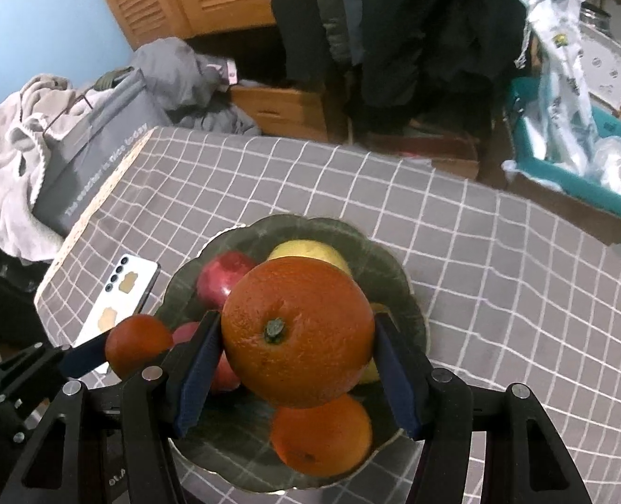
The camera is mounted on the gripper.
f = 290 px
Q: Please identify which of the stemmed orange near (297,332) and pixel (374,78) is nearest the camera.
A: the stemmed orange near (297,332)
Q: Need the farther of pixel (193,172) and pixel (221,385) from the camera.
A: pixel (193,172)
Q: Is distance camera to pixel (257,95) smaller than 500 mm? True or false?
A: false
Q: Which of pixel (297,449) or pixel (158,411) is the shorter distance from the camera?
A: pixel (158,411)
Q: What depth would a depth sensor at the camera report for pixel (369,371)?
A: around 167 mm
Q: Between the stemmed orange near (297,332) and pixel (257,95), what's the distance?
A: around 849 mm
